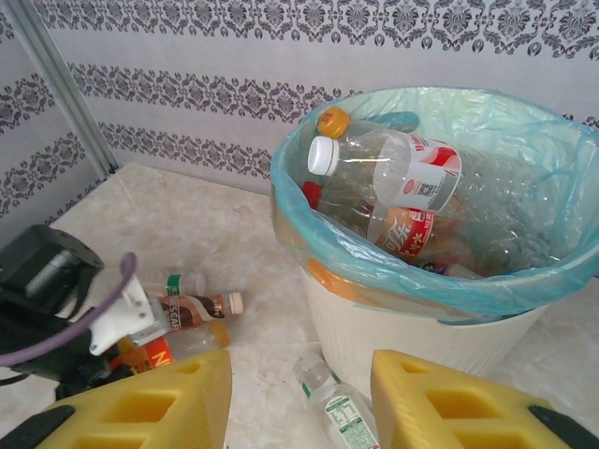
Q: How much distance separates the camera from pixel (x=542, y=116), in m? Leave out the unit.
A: 0.340
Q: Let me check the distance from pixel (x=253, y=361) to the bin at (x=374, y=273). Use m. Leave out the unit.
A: 0.341
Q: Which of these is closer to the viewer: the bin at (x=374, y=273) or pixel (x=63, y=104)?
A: bin at (x=374, y=273)
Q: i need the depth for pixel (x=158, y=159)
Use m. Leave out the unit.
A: 0.838
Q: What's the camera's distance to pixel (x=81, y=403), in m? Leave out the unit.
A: 0.065
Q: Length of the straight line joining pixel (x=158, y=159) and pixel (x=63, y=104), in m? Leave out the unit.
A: 0.224
